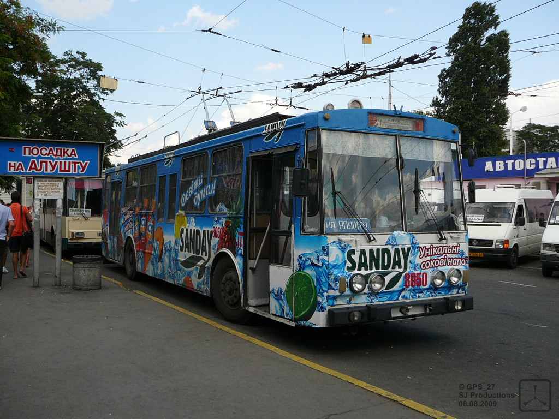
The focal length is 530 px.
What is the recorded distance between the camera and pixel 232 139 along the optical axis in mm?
8203

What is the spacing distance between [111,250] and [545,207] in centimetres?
1601

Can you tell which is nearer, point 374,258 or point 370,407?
point 370,407

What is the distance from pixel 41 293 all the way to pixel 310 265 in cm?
661

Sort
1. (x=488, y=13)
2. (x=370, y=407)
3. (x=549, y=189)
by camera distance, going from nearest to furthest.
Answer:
(x=370, y=407), (x=549, y=189), (x=488, y=13)

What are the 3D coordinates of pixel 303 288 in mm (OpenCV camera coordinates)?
(282, 935, 6262)

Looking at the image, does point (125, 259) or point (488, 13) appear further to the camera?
point (488, 13)

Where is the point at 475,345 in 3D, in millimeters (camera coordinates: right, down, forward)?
(2596, 1807, 7004)

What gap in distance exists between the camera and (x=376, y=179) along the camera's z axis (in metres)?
6.46

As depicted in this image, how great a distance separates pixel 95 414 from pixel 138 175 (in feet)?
27.9

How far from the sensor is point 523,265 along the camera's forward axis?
1839 cm

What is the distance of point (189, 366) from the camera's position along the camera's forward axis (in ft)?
19.3

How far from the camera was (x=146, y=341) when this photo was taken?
693 centimetres

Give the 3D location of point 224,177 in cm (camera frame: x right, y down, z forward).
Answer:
(-88, -52, 841)

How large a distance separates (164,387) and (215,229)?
359 centimetres

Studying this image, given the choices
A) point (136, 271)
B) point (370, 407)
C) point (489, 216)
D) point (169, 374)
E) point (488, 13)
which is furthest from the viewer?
point (488, 13)

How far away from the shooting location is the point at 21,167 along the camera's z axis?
1085cm

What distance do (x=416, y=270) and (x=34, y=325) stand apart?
551cm

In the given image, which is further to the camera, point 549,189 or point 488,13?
point 488,13

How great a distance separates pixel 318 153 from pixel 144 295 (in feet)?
19.0

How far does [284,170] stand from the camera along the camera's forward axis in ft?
22.7

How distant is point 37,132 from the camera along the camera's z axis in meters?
40.5

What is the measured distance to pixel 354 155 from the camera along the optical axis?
6402 millimetres
